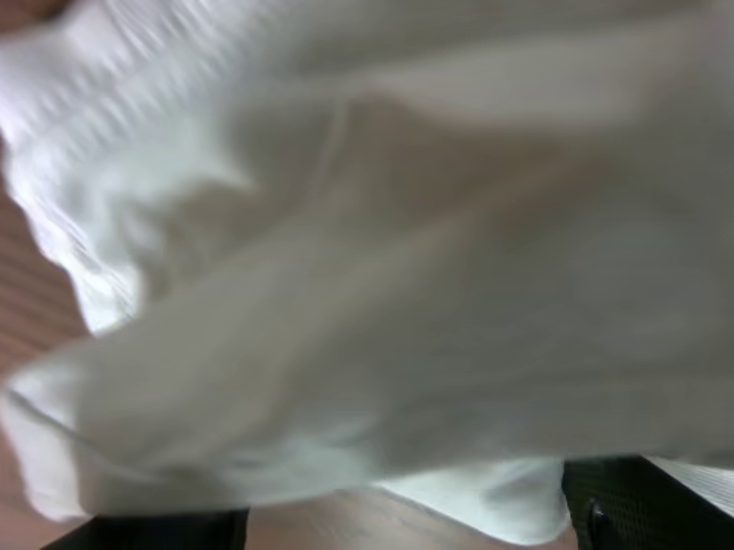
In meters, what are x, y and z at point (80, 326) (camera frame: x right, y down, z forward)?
(-0.061, 0.011, 0.111)

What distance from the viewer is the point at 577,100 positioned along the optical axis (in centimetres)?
7.1

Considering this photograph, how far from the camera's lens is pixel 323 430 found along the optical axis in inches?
3.87

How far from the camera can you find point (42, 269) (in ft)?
0.345

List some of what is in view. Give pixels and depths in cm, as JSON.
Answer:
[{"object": "blurred white cloth", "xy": [450, 229], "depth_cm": 8.2}]

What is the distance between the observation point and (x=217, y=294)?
0.315ft

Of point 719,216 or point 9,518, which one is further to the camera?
point 9,518

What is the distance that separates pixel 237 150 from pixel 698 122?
7.2 centimetres

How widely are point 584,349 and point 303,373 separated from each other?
52mm

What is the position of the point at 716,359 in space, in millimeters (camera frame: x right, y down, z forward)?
(61, 15, 81)

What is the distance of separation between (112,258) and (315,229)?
3.9 centimetres

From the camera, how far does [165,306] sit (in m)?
0.099

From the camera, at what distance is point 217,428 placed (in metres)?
0.098

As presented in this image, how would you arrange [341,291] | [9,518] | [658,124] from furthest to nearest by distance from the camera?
1. [9,518]
2. [341,291]
3. [658,124]

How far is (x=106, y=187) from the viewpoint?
0.298 feet

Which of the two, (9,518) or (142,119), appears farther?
(9,518)

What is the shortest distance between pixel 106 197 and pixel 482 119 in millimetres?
67

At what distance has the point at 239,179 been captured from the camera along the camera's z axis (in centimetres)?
8.7
